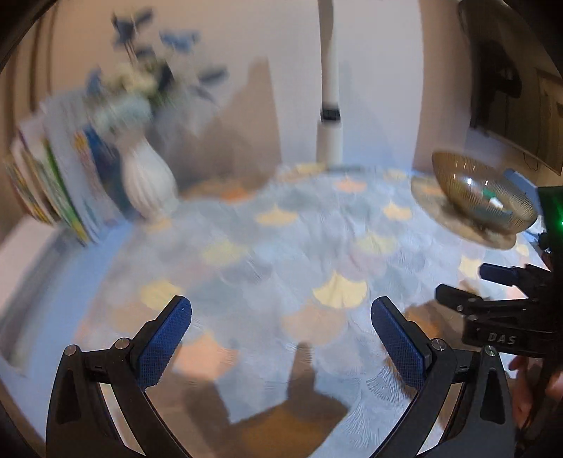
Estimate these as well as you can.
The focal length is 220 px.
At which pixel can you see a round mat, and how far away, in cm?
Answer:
x=454, y=218, 31.5 cm
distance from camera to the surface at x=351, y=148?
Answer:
42.4 cm
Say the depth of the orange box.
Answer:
Not in frame
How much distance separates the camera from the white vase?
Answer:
30.5 cm
